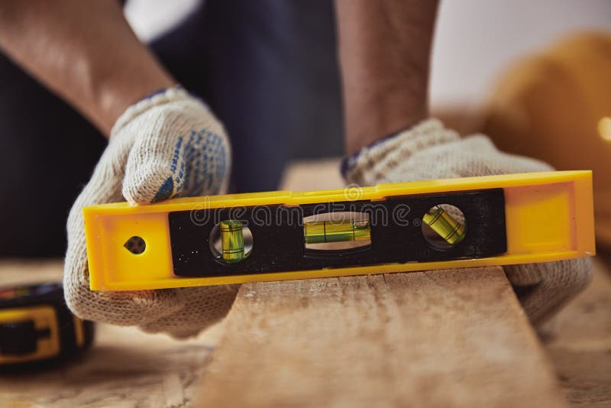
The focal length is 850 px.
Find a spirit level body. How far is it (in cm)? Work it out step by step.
Position in the image: (526, 231)
Endpoints: (87, 247), (591, 212)
Size in the image = sqrt((591 - 87)**2 + (247 - 212)**2) = 505 px
Physical size ~ 22.3 cm
Depth = focal length * physical size / size in the image = 850 * 22.3 / 505 = 37.5 cm
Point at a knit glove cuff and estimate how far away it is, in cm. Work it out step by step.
Position in the image: (393, 152)
Endpoints: (343, 175), (450, 129)
Size in the image = sqrt((450 - 343)**2 + (175 - 129)**2) = 116 px
Physical size ~ 6.3 cm
Depth = focal length * physical size / size in the image = 850 * 6.3 / 116 = 46.2 cm
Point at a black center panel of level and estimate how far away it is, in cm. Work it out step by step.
Position in the image: (292, 241)
Endpoints: (172, 246), (502, 223)
Size in the image = sqrt((502 - 172)**2 + (246 - 223)**2) = 331 px
Physical size ~ 14.7 cm
Depth = focal length * physical size / size in the image = 850 * 14.7 / 331 = 37.7 cm
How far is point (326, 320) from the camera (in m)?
0.346
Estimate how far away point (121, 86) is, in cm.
48.6
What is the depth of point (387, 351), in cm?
32.3
